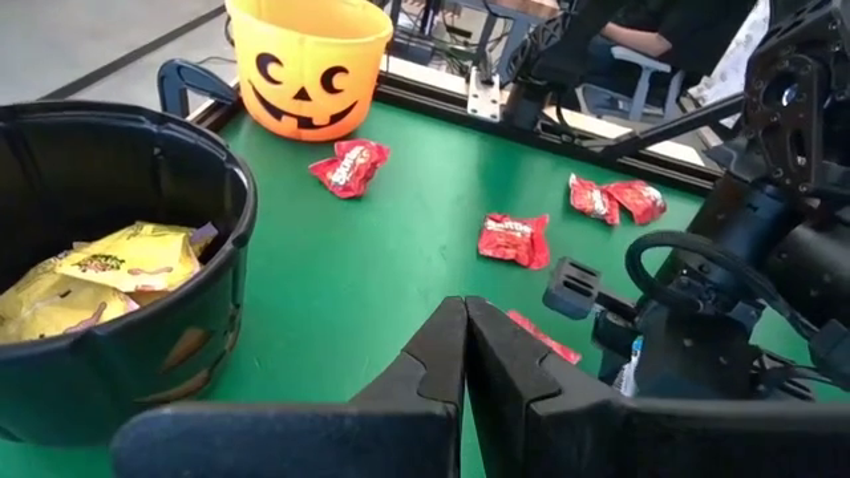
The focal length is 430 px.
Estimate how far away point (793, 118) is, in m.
0.21
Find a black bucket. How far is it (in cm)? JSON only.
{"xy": [110, 165], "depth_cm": 28.0}
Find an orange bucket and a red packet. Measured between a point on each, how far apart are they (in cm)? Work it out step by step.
Orange bucket: pixel (311, 41), depth ~ 41.2 cm
Red packet: pixel (511, 240), depth ~ 45.7 cm
Gap across the image ~ 27.8 cm
Depth gap = 45.7 - 41.2 = 4.5 cm
Distance = sqrt(gap across the image**2 + depth gap**2) = sqrt(27.8**2 + 4.5**2) = 28.2 cm
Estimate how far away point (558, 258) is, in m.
0.47
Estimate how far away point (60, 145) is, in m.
0.26
